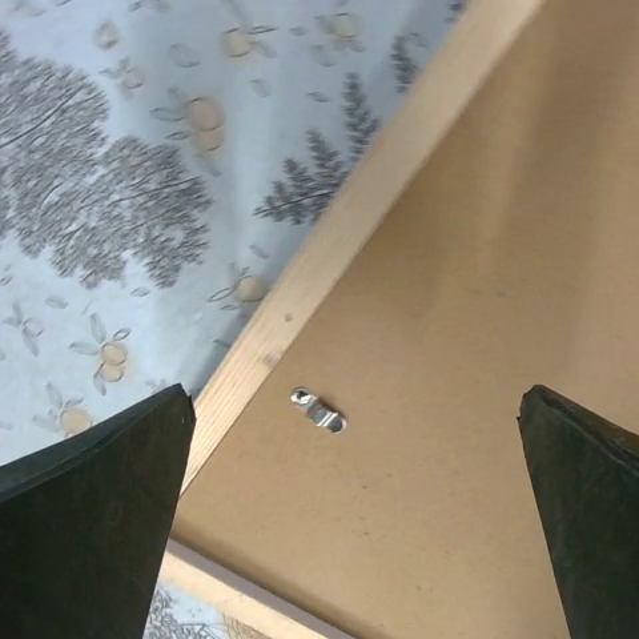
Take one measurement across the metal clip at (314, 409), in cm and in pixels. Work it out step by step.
Actual size ≈ 2.3 cm
Edges: (291, 392), (341, 430)
Size in the image = √((341 - 291)² + (430 - 392)²) = 63 px
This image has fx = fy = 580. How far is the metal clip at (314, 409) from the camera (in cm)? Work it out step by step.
Distance from the camera = focal length × actual size / size in the image = 580 × 2.3 / 63 = 21.2 cm
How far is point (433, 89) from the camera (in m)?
0.17
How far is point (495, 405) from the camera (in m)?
0.21
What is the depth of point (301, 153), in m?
0.19
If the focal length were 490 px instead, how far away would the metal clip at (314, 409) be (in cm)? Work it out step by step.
Distance from the camera = focal length × actual size / size in the image = 490 × 2.3 / 63 = 17.9 cm
